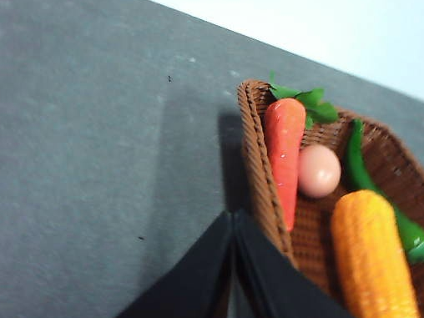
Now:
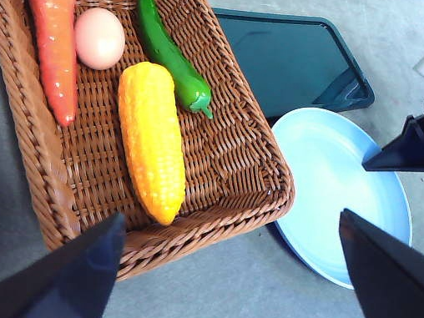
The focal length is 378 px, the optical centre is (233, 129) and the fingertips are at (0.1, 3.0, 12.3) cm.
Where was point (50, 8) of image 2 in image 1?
[285, 135]
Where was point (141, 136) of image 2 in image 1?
[368, 256]
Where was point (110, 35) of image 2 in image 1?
[329, 167]
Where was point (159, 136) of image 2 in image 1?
[389, 261]
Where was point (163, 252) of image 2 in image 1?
out of view
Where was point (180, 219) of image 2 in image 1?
out of view
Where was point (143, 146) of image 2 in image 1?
[370, 267]
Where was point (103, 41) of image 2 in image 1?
[322, 170]
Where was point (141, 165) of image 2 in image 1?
[368, 289]
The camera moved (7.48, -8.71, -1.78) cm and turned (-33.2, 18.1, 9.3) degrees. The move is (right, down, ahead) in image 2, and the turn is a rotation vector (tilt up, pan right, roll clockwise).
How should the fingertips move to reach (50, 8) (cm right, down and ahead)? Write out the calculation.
In image 1: (285, 135)
Lens distortion: small
With the camera's turn undone = (285, 135) rotated by (33.2, -18.1, -9.3) degrees = (139, -112)
Disparity in y = -112 − 8 = -120 px
Pixels from centre = -112 − 129 = -241 px
Depth = (focal length × move down − pixels from centre × move ahead) ÷ disparity = (378 × (-8.71) − (-241) × (-1.78)) ÷ (-120) = (-3292.38 − 428.98) ÷ (-120) = -3721.36 ÷ (-120) = 31.0 cm
Right of the camera = (x − centre x) × depth ÷ focal length = (50 − 233) × 31.0 ÷ 378 = -15.0 cm
Down from the camera = (y − centre y) × depth ÷ focal length = (8 − 129) × 31.0 ÷ 378 = -9.9 cm
From the fingertips = (right, down, depth) − fingertips = (-15.0, -9.9, 31.0) − (0.1, 3.0, 12.3) = (-15.1, -12.9, 18.7) cm
Is that point where the fingertips would close? no
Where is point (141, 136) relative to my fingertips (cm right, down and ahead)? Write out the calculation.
In image 1: (368, 256)
Lens distortion: small
With the camera's turn undone = (368, 256) rotated by (33.2, -18.1, -9.3) degrees = (240, 16)
Disparity in y = 16 − 136 = -120 px
Pixels from centre = 16 − 129 = -113 px
Depth = (focal length × move down − pixels from centre × move ahead) ÷ disparity = (378 × (-8.71) − (-113) × (-1.78)) ÷ (-120) = (-3292.38 − 201.14) ÷ (-120) = -3493.52 ÷ (-120) = 29.1 cm
Right of the camera = (x − centre x) × depth ÷ focal length = (141 − 233) × 29.1 ÷ 378 = -7.1 cm
Down from the camera = (y − centre y) × depth ÷ focal length = (136 − 129) × 29.1 ÷ 378 = 0.5 cm
From the fingertips = (right, down, depth) − fingertips = (-7.1, 0.5, 29.1) − (0.1, 3.0, 12.3) = (-7.2, -2.5, 16.8) cm
Is that point where the fingertips would close? no
